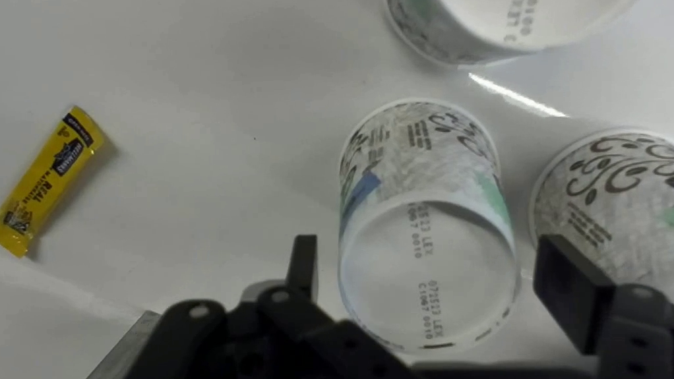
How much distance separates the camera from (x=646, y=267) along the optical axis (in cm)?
16.7

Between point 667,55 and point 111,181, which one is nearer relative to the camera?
point 667,55

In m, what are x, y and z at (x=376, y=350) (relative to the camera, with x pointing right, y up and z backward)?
(0.007, -0.030, -0.090)

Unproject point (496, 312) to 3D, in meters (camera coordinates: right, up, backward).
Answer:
(0.054, -0.042, -0.164)

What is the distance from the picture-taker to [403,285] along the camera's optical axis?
0.164 metres

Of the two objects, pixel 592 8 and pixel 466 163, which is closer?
pixel 592 8

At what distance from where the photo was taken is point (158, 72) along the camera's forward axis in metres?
0.262

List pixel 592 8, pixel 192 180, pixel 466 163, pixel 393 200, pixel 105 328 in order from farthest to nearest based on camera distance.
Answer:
pixel 105 328, pixel 192 180, pixel 466 163, pixel 393 200, pixel 592 8

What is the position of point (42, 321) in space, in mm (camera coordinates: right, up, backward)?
(-201, -90, -331)

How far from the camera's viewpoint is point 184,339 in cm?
10.0

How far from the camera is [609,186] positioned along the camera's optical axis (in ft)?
0.677

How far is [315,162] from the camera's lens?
0.268m

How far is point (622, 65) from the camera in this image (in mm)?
233

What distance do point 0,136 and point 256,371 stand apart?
0.258 meters

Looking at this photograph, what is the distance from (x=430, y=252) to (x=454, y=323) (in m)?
0.029

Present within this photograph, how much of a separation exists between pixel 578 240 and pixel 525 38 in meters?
0.118

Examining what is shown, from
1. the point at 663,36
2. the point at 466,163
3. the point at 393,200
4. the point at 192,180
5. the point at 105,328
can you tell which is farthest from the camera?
the point at 105,328

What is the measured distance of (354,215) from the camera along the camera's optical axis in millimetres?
167

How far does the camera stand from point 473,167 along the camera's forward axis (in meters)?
0.180

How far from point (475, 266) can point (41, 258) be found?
0.926ft

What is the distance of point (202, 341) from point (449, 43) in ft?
0.373

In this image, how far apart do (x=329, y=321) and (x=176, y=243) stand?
21.7cm

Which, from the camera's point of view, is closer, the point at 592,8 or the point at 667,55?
the point at 592,8
